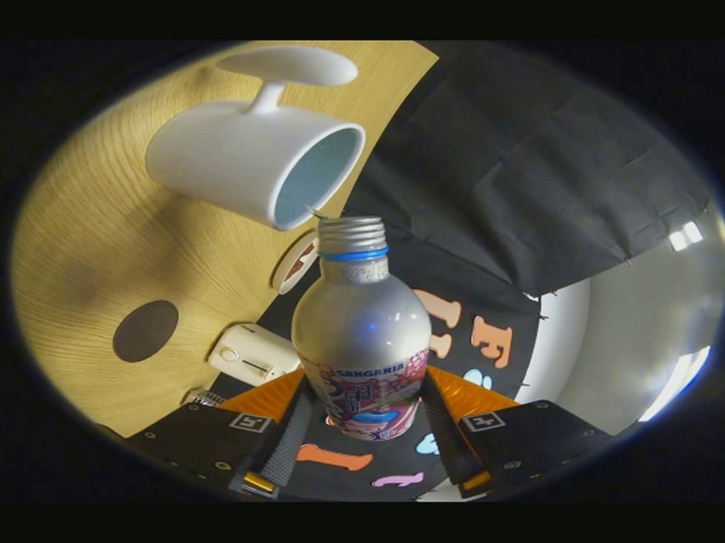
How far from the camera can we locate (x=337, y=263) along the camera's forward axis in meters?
0.099

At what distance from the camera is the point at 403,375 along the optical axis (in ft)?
0.335

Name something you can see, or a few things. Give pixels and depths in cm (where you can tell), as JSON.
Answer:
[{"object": "small white box", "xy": [251, 354]}, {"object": "round white coaster", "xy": [294, 264]}, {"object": "silver bottle", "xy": [363, 339], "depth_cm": 9.3}, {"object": "white cup", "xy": [249, 162]}]

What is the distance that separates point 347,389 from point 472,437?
0.061 m

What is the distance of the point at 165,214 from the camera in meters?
0.128

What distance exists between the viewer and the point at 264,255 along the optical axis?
387mm

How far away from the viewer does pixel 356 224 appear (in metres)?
0.095

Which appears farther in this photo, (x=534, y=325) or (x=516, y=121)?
(x=534, y=325)

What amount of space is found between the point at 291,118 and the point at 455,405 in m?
0.154

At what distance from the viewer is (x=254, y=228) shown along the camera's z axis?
294 millimetres

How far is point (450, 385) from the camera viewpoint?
10.8cm

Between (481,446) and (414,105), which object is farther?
(414,105)

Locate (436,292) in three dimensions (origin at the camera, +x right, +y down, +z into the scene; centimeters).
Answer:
(29.3, 9.3, 95.0)

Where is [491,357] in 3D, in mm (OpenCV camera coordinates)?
(581, 435, 941)

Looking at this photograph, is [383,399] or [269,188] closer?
[269,188]

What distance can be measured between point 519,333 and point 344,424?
1230mm

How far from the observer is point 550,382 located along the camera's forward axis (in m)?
1.195

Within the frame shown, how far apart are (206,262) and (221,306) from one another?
0.138 meters
